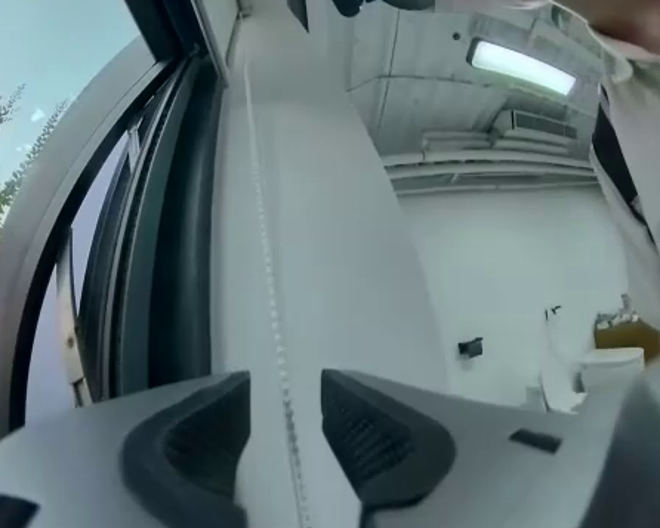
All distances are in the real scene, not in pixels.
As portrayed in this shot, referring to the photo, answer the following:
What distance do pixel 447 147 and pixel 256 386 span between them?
2343 millimetres

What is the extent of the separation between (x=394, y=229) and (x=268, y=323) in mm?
169

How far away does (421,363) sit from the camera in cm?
20.4

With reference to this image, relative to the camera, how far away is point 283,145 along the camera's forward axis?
294mm

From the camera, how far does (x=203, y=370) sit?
173 millimetres

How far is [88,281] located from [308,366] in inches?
10.75

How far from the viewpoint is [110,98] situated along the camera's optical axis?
20.6 centimetres

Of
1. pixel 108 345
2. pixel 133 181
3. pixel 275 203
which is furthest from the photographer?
pixel 275 203

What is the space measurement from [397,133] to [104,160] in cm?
218.1

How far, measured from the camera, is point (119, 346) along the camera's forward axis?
0.117 m

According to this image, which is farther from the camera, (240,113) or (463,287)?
(463,287)

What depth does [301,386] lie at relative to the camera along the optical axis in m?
0.193

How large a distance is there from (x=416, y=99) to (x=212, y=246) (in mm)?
2075

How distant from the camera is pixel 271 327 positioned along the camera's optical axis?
210mm

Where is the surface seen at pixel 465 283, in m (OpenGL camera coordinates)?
(1.226, -0.170, -1.936)

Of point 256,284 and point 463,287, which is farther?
point 463,287

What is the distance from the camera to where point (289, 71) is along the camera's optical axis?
377 millimetres

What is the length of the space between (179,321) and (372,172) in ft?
0.914

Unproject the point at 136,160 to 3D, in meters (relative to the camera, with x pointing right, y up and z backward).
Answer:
(-0.215, 0.122, -0.182)

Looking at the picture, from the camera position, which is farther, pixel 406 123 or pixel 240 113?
pixel 406 123

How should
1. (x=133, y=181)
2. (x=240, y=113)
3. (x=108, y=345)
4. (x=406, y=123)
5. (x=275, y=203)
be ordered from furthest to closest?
(x=406, y=123) → (x=240, y=113) → (x=275, y=203) → (x=133, y=181) → (x=108, y=345)

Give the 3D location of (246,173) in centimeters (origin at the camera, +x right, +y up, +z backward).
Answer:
(-11.0, 12.5, -27.6)

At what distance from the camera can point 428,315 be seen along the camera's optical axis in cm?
22.0
